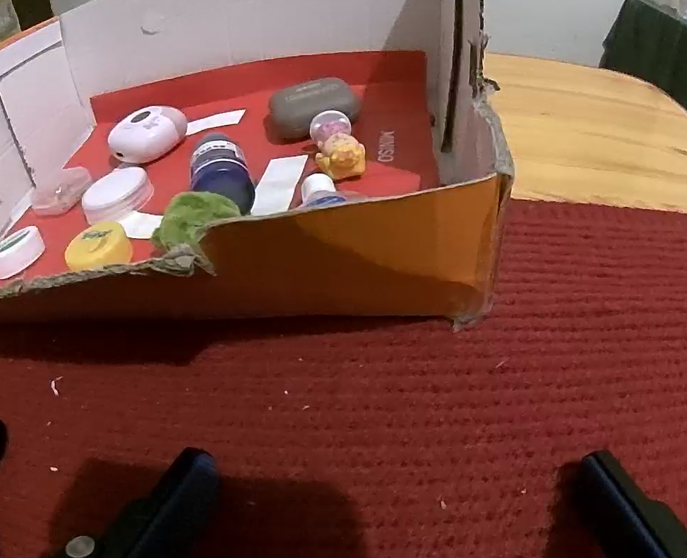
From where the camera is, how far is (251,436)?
4.62 inches

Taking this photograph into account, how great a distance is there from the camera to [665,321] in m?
0.129

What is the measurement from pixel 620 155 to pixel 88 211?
0.305 meters

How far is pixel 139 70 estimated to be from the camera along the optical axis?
0.275 meters

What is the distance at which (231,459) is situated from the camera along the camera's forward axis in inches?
4.44

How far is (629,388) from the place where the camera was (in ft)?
0.370

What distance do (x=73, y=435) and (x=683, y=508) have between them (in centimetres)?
19.4

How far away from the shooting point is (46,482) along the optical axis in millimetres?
109

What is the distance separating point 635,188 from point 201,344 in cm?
22.6

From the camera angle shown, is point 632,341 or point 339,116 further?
point 339,116

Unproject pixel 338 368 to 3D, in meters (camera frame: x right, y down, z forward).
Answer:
(-0.002, 0.027, 0.131)

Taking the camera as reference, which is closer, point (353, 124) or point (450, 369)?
point (450, 369)

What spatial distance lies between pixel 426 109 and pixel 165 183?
0.155m

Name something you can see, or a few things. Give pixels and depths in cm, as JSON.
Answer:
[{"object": "grey case", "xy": [313, 105], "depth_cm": 22.7}, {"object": "round wooden table", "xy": [595, 126], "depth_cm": 25.4}, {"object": "yellow lid", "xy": [97, 246], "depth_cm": 15.9}, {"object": "green fuzzy ball", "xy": [189, 217], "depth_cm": 14.2}, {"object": "open cardboard box", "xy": [355, 260], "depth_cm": 10.8}, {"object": "red mat", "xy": [609, 374], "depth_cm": 11.8}]

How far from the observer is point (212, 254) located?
0.099m

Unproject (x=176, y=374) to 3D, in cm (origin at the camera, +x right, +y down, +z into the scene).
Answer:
(-5.6, 3.0, 13.5)

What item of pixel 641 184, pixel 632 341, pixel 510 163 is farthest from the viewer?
pixel 641 184

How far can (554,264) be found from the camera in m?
0.154
